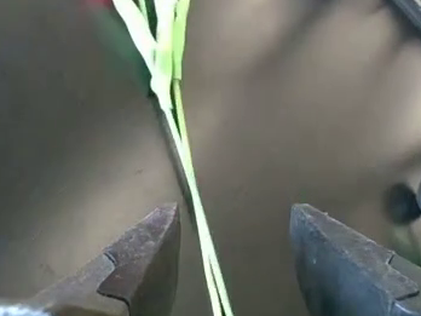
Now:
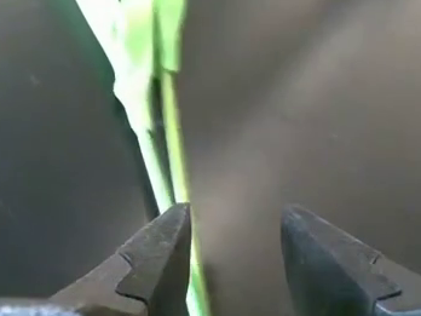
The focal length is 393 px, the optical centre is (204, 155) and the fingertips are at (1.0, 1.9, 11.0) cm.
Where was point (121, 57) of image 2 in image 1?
[156, 68]
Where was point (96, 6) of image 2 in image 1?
[136, 37]
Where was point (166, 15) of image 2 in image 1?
[176, 49]
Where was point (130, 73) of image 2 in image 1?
[160, 76]
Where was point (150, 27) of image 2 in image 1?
[170, 55]
